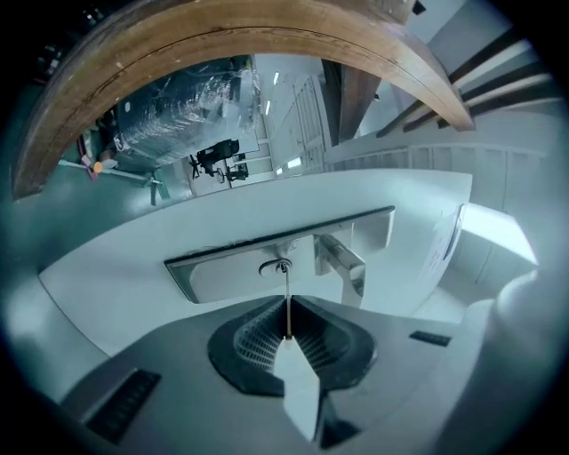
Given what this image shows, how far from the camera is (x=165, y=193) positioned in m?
1.107

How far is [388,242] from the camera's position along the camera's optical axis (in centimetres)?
21.0

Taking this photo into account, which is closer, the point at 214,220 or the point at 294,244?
the point at 214,220

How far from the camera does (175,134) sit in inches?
20.80

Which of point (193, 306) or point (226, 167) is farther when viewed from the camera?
point (226, 167)

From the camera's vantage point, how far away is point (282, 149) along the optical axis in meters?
4.303

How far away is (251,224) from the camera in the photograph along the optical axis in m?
0.143

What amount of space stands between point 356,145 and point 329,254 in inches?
78.33

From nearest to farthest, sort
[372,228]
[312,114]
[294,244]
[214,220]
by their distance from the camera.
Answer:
[214,220] → [294,244] → [372,228] → [312,114]

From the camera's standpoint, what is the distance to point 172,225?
0.121 metres

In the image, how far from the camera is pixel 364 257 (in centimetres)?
20.4

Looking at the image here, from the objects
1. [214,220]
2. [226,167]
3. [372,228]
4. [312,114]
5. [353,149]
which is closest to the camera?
[214,220]

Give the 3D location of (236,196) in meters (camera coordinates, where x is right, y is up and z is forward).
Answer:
(-0.050, 0.032, 0.130)

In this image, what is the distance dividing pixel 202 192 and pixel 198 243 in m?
3.665

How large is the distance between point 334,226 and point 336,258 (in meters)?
0.043

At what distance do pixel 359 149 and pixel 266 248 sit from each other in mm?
1965

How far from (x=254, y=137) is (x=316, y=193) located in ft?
16.019

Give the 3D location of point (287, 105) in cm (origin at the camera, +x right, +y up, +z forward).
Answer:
(4.6, 344.5, 298.0)

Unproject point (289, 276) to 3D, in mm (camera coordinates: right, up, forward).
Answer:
(5, -64, 172)

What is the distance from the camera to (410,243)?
245 millimetres

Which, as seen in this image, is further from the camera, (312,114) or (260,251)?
(312,114)

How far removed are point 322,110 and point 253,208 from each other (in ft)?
9.088

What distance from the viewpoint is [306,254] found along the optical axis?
0.166 meters
